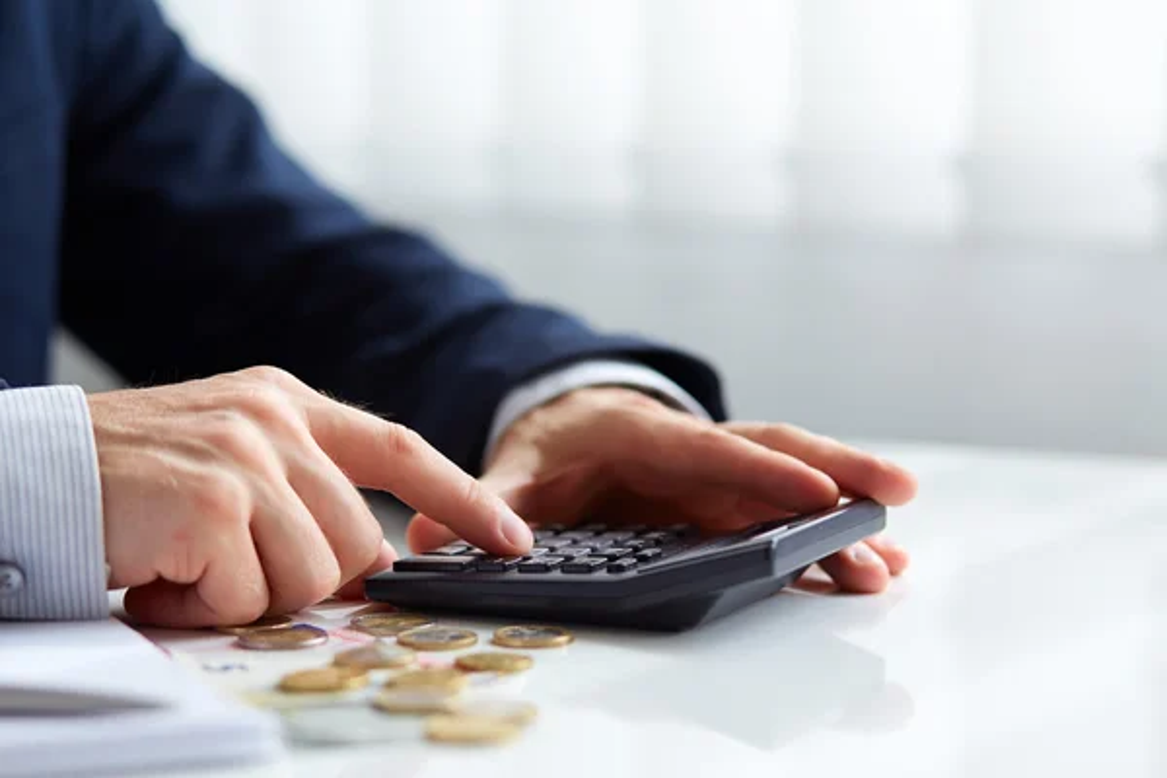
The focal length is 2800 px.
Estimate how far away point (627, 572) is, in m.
0.79
